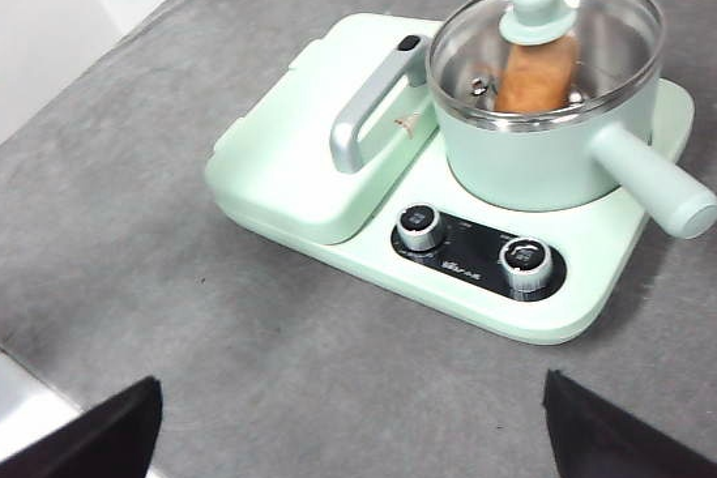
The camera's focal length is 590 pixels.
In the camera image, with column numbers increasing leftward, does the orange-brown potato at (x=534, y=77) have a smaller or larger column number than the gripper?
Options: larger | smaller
smaller
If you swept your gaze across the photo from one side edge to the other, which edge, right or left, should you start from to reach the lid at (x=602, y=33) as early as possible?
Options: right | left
right
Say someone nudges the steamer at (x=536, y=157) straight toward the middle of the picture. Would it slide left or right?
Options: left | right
left
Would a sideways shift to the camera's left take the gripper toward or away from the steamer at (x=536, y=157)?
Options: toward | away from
away from
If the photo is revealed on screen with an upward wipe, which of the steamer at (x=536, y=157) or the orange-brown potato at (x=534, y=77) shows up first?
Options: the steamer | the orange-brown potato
the steamer
